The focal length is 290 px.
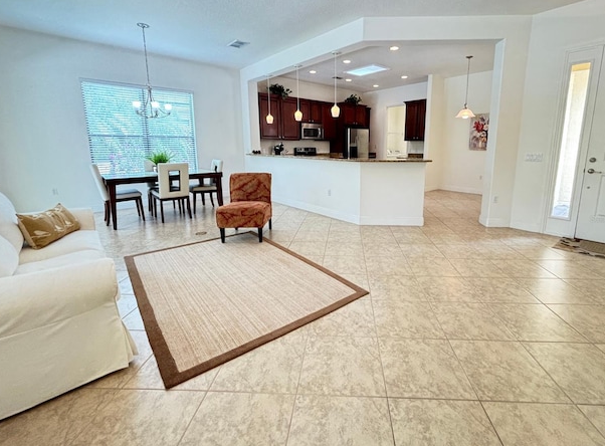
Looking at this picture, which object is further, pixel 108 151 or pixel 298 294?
pixel 108 151

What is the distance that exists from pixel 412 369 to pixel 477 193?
670 cm

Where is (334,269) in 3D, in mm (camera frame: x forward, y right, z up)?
(2952, 321, -470)

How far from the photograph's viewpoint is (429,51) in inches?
200

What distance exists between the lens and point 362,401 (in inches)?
57.2

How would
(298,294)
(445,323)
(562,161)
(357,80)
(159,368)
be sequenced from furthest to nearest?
1. (357,80)
2. (562,161)
3. (298,294)
4. (445,323)
5. (159,368)

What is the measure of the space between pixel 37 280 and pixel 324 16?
429cm

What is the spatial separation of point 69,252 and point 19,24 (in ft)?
14.8

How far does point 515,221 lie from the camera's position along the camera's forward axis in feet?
14.2

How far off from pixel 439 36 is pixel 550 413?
429 cm

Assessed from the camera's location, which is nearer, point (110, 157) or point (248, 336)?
point (248, 336)

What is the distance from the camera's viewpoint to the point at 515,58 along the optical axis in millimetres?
3912

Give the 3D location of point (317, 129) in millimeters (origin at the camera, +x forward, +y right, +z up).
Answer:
(8085, 409, 2606)

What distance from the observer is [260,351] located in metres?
1.82

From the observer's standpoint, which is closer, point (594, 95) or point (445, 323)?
point (445, 323)

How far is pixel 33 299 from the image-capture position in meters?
1.33

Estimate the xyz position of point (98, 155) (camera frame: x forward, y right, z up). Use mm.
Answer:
(5519, -3801, 1270)

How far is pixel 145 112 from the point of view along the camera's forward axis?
5.39 meters

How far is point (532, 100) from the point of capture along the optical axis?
12.9 ft

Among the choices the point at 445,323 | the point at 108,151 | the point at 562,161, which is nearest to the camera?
the point at 445,323

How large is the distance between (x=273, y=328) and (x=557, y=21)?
5.02m

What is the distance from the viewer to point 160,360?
5.75ft

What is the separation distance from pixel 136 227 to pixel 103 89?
2.86 meters
